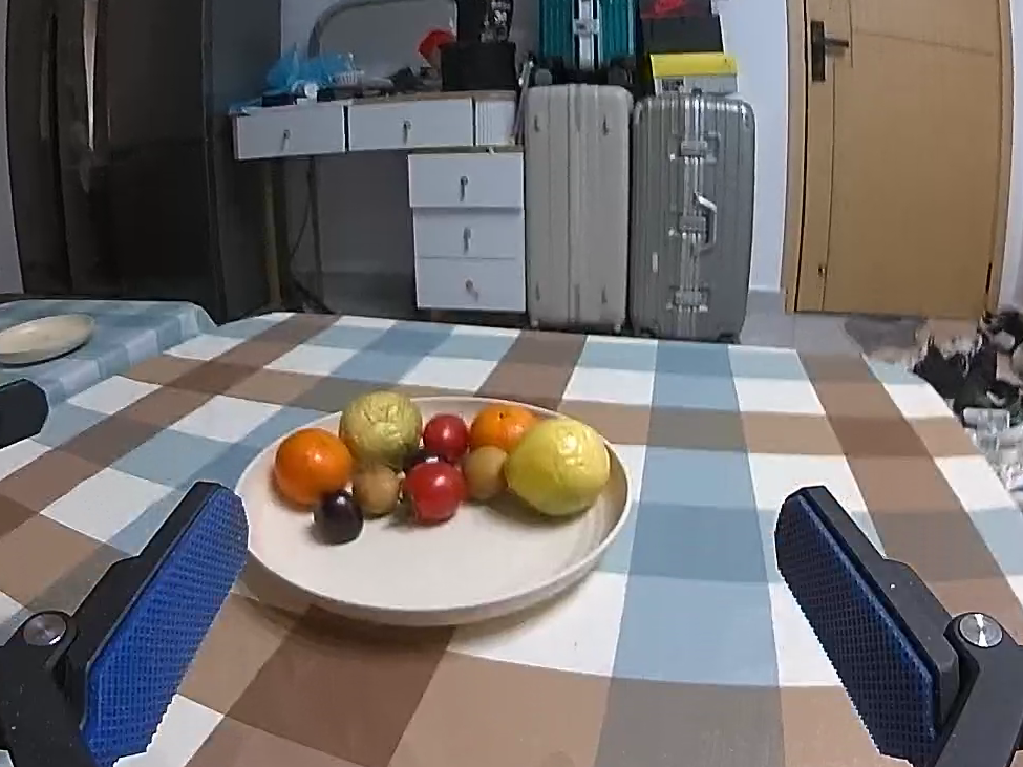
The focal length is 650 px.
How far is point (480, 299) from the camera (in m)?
2.406
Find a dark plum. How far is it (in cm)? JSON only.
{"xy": [338, 515], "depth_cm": 34.7}
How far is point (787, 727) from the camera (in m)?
0.213
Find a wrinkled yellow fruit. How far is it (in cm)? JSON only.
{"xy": [380, 426], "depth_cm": 40.8}
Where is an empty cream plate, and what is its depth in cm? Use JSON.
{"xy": [42, 337], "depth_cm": 97.3}
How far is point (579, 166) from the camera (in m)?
2.156
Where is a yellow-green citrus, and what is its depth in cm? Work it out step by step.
Position in the image: (558, 466)
Edge pixels: (530, 504), (592, 428)
Apparent size = √((592 − 530)² + (504 − 428)²) = 98 px
Physical size ≈ 5.7 cm
Distance = focal length × physical size / apparent size = 650 × 5.7 / 98 = 37.8 cm
